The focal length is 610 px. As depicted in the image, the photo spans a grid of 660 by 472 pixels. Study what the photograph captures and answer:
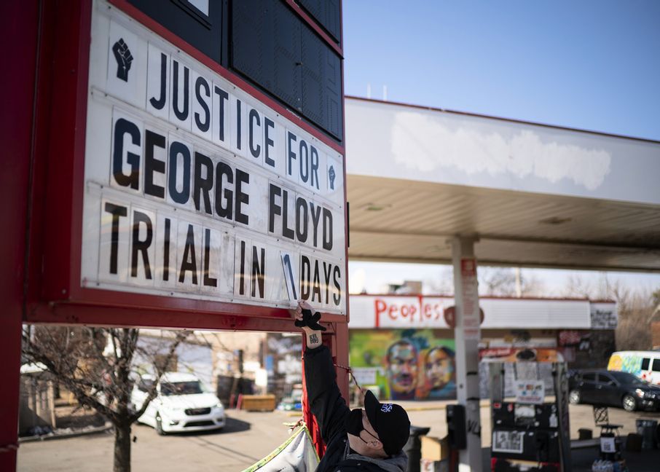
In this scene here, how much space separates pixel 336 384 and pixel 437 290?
232ft

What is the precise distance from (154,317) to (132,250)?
1.34 feet

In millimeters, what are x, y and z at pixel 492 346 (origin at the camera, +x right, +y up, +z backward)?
(8626, -5847, -32281)

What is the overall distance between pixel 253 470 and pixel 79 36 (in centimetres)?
262

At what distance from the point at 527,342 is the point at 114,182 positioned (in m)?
33.0

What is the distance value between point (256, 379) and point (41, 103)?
26742mm

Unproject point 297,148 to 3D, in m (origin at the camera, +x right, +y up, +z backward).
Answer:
(-0.23, 0.61, -4.30)

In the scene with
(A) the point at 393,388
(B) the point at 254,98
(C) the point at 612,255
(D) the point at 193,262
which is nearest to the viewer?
(D) the point at 193,262

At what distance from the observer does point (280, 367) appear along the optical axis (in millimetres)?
27844

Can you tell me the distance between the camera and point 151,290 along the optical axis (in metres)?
2.74

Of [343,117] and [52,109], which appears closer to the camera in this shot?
[52,109]

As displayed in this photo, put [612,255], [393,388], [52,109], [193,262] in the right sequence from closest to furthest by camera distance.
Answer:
[52,109]
[193,262]
[612,255]
[393,388]

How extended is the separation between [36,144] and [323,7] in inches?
126

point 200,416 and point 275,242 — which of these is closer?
point 275,242

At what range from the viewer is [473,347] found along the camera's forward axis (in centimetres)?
1355

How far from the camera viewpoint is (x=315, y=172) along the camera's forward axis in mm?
4539

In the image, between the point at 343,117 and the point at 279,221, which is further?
the point at 343,117

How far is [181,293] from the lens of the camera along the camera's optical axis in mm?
2934

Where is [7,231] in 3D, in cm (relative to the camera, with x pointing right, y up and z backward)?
(-118, 1, -223)

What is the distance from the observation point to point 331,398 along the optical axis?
3822 millimetres

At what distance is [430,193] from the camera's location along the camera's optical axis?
402 inches

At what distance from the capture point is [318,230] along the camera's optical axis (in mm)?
4480

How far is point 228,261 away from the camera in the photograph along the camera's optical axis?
11.0ft
